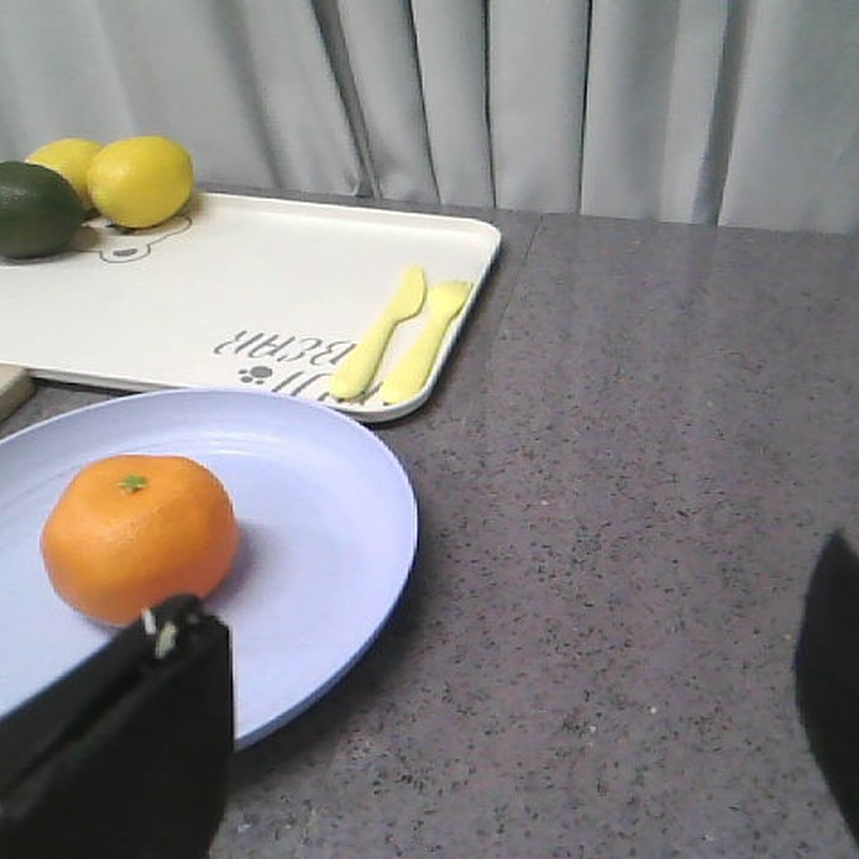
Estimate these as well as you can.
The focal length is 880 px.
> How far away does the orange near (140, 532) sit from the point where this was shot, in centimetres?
33.8 cm.
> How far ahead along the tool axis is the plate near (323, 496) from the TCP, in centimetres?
28.7 cm.
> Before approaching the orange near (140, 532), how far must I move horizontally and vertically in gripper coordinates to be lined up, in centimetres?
13.8 cm left, 9.2 cm down.
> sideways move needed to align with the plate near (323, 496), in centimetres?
8.6 cm left.
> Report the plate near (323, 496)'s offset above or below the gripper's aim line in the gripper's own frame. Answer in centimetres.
11.9 cm down.
